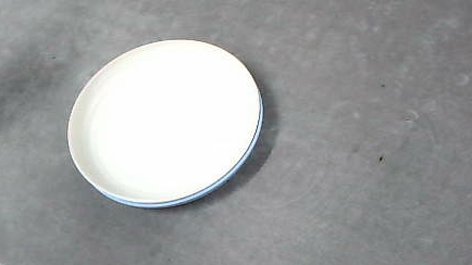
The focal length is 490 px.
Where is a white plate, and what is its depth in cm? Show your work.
Pixel: (166, 120)
Edge pixels: (77, 167), (253, 79)
Apparent span = sqrt((253 - 77)**2 + (167 - 79)**2) = 197 px
True span ~ 20.0 cm
Distance from the camera = focal length * true span / apparent span = 490 * 20.0 / 197 = 49.7 cm
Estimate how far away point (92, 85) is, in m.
0.551
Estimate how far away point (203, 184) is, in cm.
46.3
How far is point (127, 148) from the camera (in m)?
0.519
